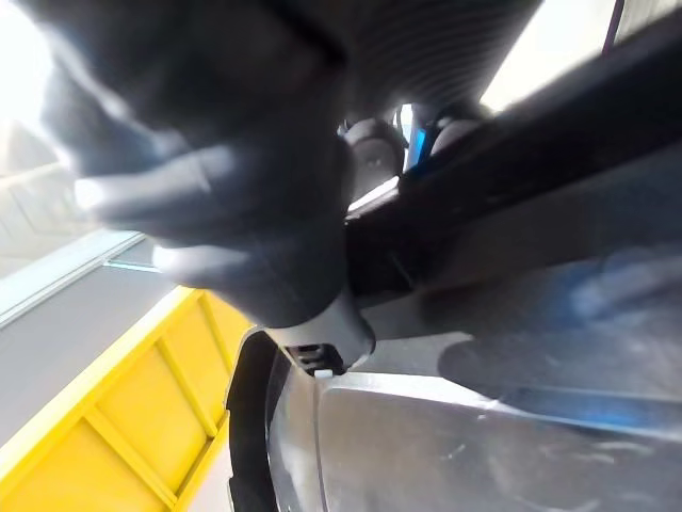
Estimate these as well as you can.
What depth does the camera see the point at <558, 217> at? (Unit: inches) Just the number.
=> 2.9
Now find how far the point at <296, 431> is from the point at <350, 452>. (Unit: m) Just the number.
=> 0.034
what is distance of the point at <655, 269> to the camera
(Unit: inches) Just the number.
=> 2.7
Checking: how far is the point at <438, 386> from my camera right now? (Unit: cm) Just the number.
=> 11.1
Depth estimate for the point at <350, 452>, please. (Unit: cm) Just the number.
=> 13.4
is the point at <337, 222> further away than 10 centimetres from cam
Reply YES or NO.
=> NO
